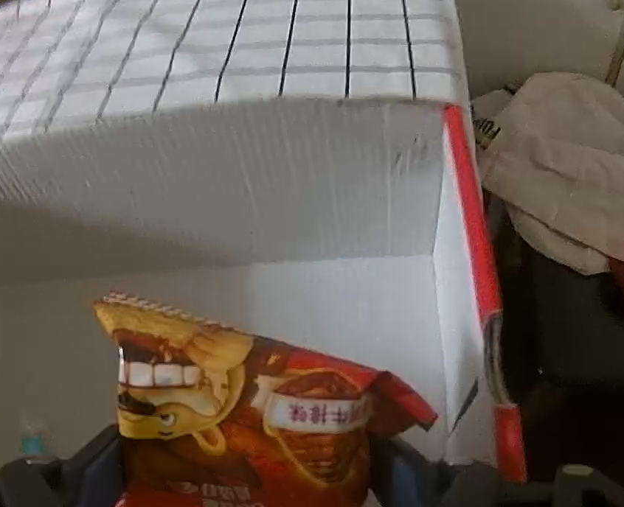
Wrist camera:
the spot at [245, 310] camera range ... 28.3 cm
more remote of the spot at [237, 172] and the spot at [65, 278] ... the spot at [65, 278]
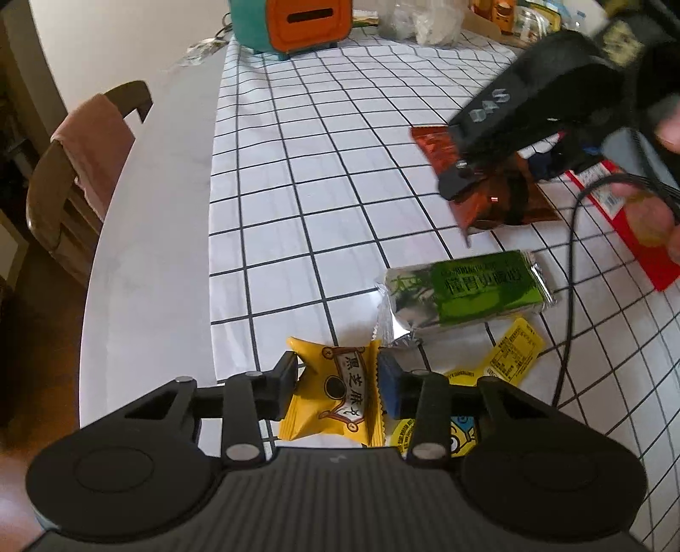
the spot at [178, 69] camera range ... 49.3 cm
more remote of the spot at [412, 422] and the spot at [447, 423] ... the spot at [412, 422]
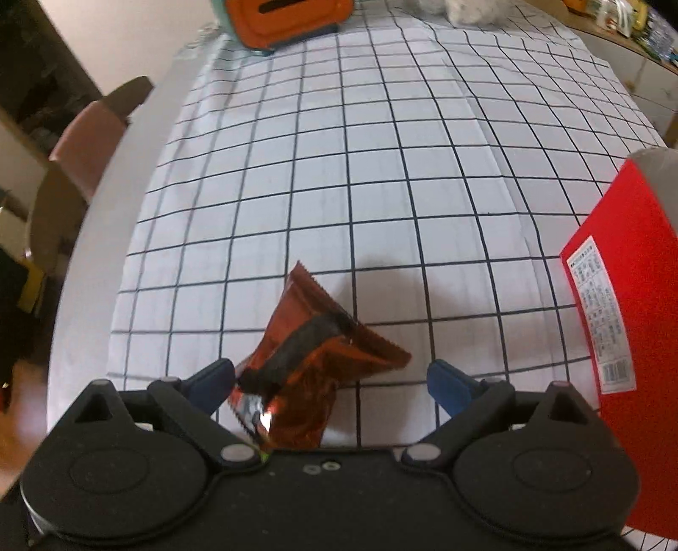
the spot at [92, 182] camera range ... 44.5 cm
more remote of the spot at [414, 356] and the spot at [267, 281] ... the spot at [267, 281]
